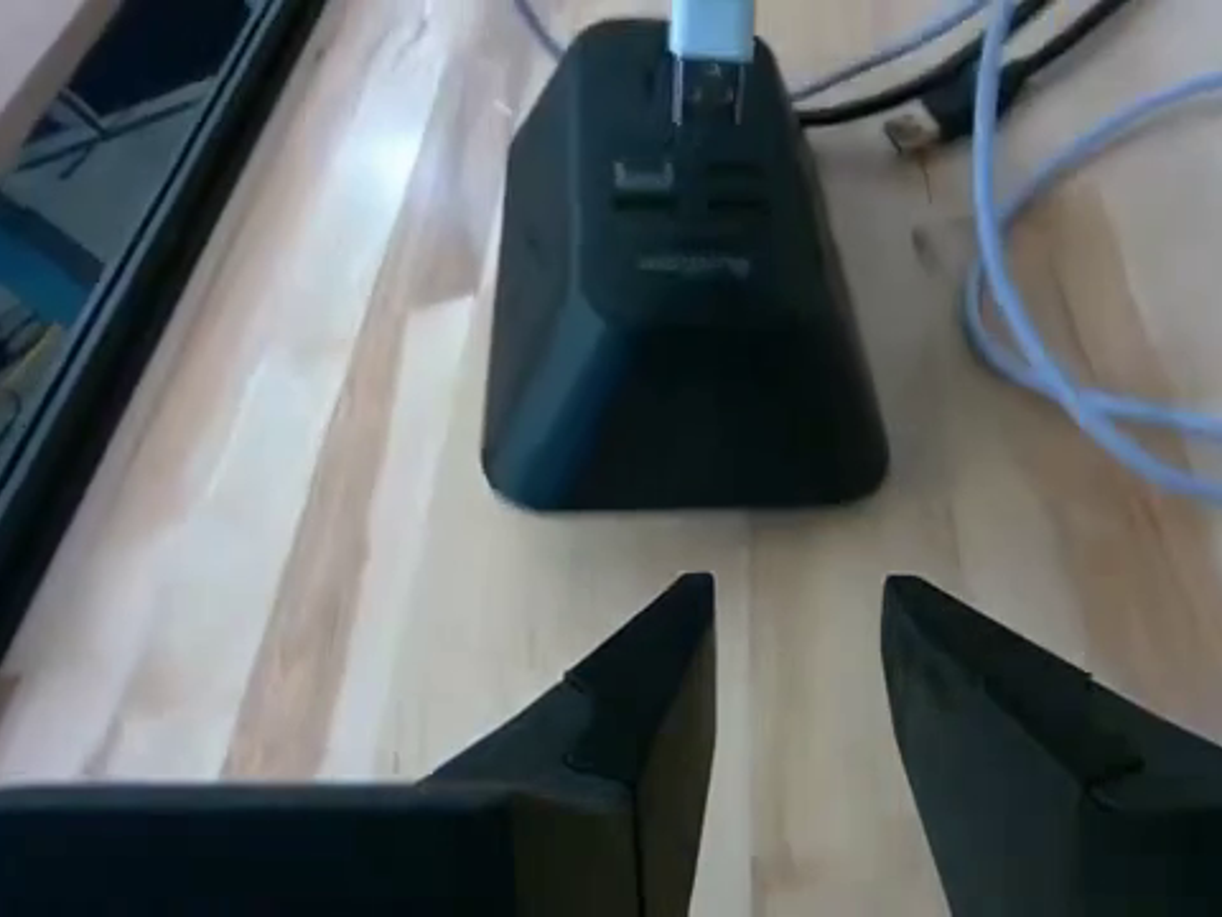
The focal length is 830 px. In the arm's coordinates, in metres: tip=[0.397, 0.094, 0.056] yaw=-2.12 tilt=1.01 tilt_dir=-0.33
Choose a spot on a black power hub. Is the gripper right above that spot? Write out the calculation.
Black power hub: at (678, 332)
Spot straight below the gripper: (884, 743)
Offset right in the image ≈ -0.019 m
Offset up in the image ≈ 0.055 m
Image right, in the arm's axes = (cos(yaw), sin(yaw)) = (cos(-2.12), sin(-2.12)) = (-0.522, -0.853)
Image up, in the arm's axes = (-sin(yaw), cos(yaw)) = (0.853, -0.522)
Move = offset right * image right + offset up * image up = -0.019 * (-0.522, -0.853) + 0.055 * (0.853, -0.522) = (0.057, -0.013) m
New position = tip + move = (0.397, 0.094) + (0.057, -0.013) = (0.454, 0.081) m
Distance to move = sqrt(0.057^2 + (-0.013)^2) = 0.058 m
Lined up (within 0.02 m)? 0.058 >= 0.02, so no
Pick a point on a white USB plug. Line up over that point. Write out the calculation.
White USB plug: at (716, 39)
Spot straight below the gripper: (884, 743)
Offset right in the image ≈ -0.004 m
Offset up in the image ≈ 0.109 m
Image right, in the arm's axes = (cos(yaw), sin(yaw)) = (cos(-2.12), sin(-2.12)) = (-0.522, -0.853)
Image up, in the arm's axes = (-sin(yaw), cos(yaw)) = (0.853, -0.522)
Move = offset right * image right + offset up * image up = -0.004 * (-0.522, -0.853) + 0.109 * (0.853, -0.522) = (0.095, -0.053) m
New position = tip + move = (0.397, 0.094) + (0.095, -0.053) = (0.492, 0.041) m
Distance to move = sqrt(0.095^2 + (-0.053)^2) = 0.109 m
Already lined up (within 0.02 m)? 0.109 >= 0.02, so no
